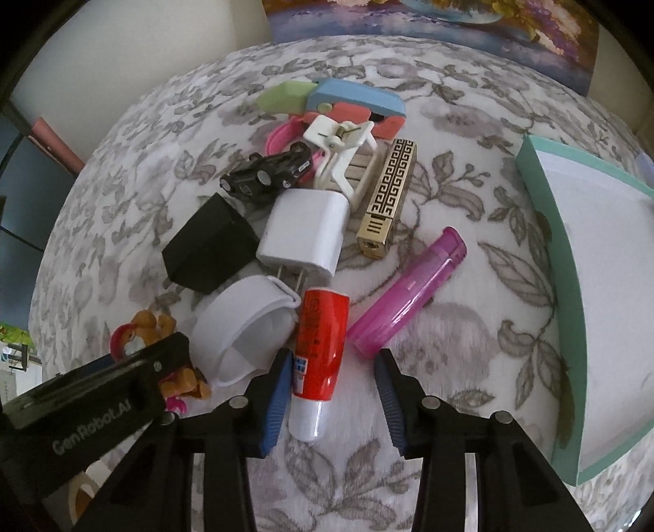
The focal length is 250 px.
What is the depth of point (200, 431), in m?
0.063
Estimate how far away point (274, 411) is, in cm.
8.0
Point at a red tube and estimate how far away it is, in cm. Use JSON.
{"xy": [319, 348], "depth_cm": 10.8}
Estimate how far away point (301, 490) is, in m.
0.108
